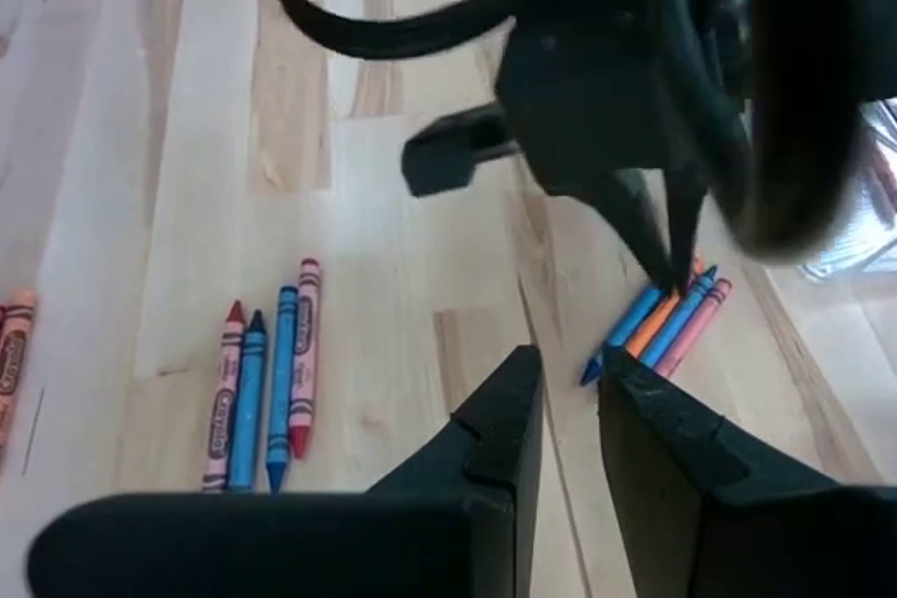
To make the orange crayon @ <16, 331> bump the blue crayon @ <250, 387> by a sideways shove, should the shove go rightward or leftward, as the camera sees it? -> rightward
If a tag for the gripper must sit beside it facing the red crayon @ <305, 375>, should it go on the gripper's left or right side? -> left
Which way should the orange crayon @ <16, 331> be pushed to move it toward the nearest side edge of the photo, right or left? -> left
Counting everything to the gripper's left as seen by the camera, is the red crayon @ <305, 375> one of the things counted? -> yes
